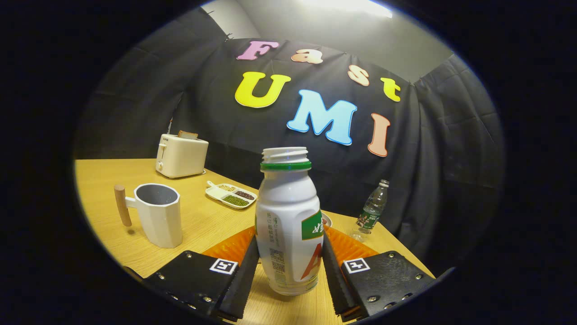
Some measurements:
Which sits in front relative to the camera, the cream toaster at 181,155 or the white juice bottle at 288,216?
The white juice bottle is closer to the camera.
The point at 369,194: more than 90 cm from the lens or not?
nope
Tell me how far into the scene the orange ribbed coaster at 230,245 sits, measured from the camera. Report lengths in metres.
Maybe 0.09 m.
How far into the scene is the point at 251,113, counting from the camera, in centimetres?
It's roughly 66 cm from the lens.
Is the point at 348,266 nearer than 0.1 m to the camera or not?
yep
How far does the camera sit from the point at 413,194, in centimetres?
Its depth is about 61 cm.
